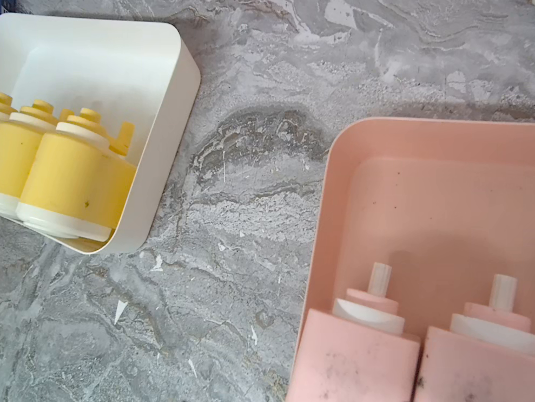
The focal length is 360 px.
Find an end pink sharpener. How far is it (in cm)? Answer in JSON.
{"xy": [353, 375], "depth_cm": 15.8}
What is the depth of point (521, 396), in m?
0.137
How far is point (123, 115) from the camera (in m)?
0.346
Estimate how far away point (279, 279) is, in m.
0.265
